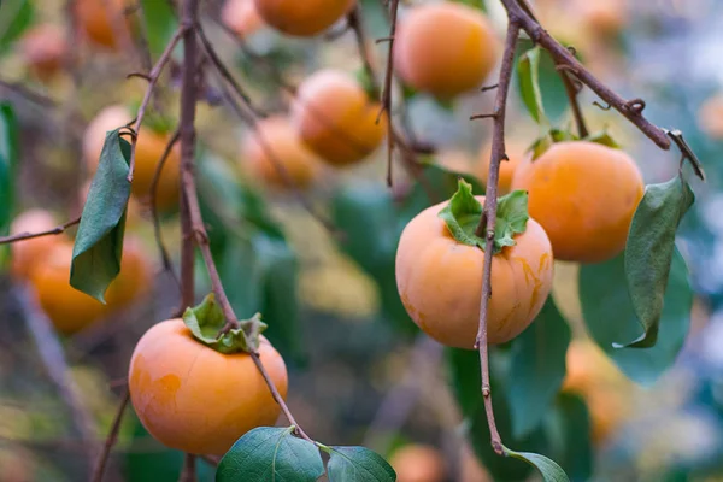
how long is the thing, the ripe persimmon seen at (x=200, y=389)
approx. 70 millimetres
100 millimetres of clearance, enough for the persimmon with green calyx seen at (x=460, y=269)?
yes
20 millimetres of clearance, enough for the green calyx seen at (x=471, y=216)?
no
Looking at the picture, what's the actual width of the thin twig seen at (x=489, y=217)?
approx. 5 millimetres
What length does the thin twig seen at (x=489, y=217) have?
approx. 194 millimetres
